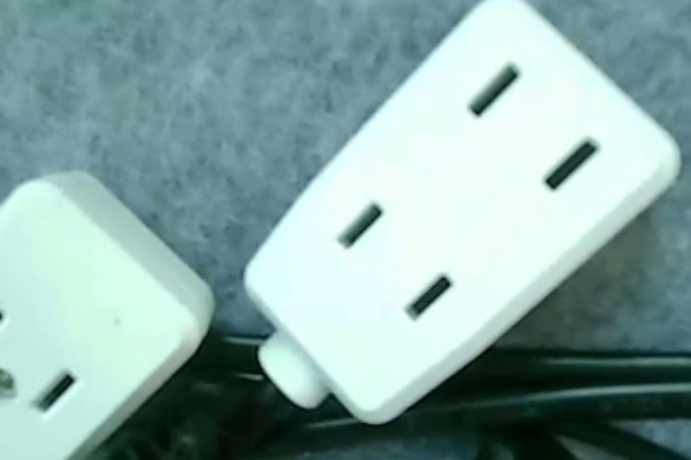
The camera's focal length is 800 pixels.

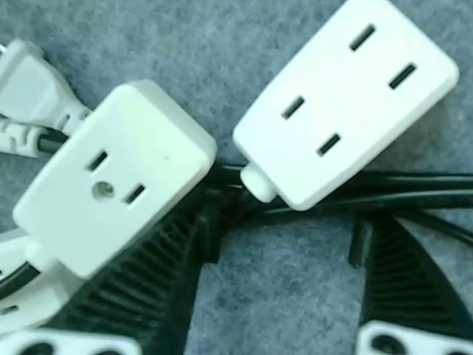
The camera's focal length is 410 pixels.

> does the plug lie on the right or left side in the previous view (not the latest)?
right
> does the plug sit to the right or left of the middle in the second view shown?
right
